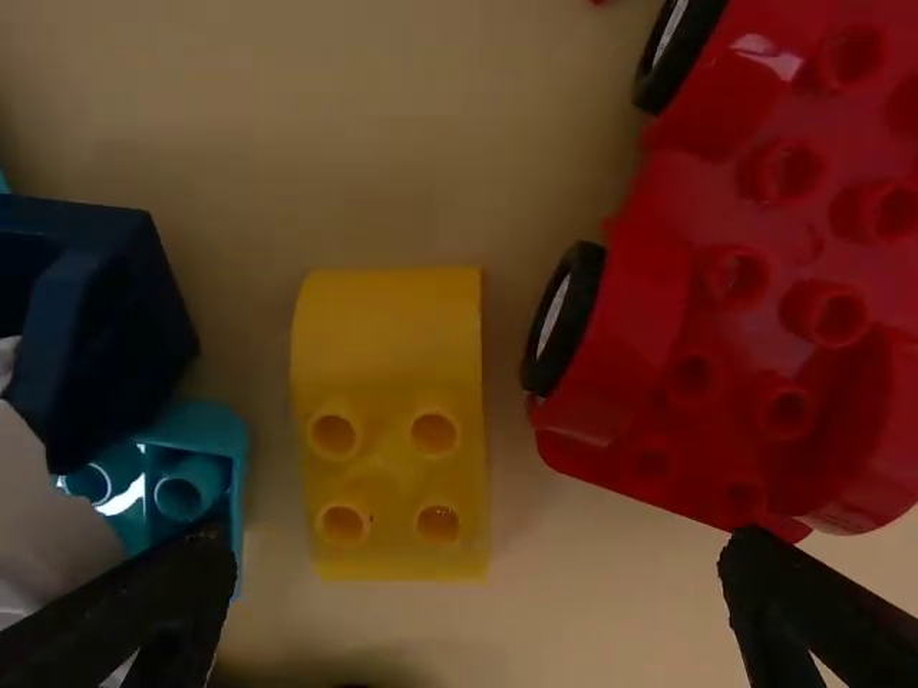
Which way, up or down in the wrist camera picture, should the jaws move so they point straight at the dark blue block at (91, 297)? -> up
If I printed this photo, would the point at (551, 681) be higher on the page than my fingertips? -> no
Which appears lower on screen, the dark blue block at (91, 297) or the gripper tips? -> the gripper tips
